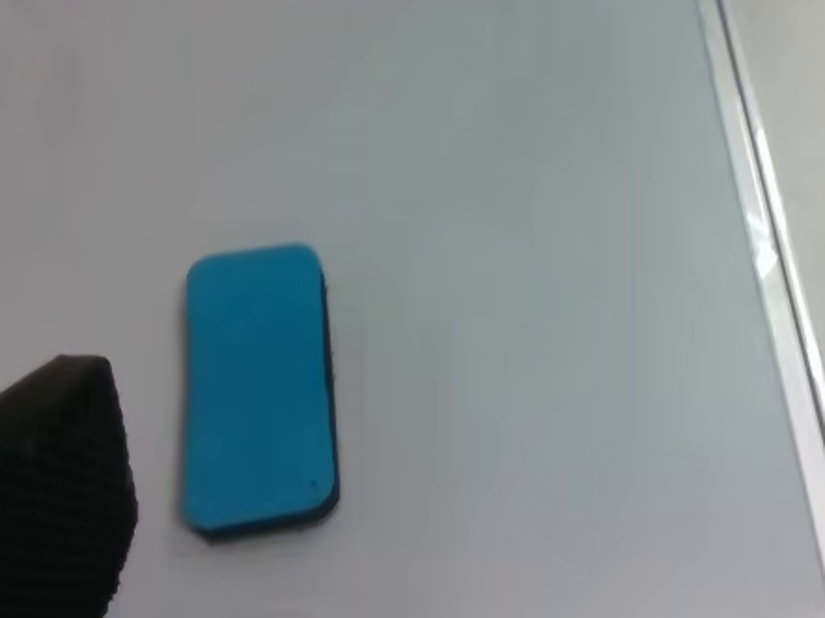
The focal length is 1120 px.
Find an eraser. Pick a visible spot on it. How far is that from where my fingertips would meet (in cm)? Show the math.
Where the fingertips would meet: pixel (611, 465), depth ≈ 12.0 cm
Eraser: pixel (258, 389), depth ≈ 44.0 cm
Ahead = object depth - fingertip depth = 44.0 - 12.0 = 32.0 cm
Right of the fingertips ≈ -12.5 cm
Down from the fingertips ≈ 5.2 cm
Distance = sqrt(ahead^2 + right^2 + down^2) = sqrt(32.0^2 + (-12.5)^2 + 5.2^2) = 34.7 cm
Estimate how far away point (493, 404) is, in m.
0.456
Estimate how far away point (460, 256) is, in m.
0.499
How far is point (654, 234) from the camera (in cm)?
51.1
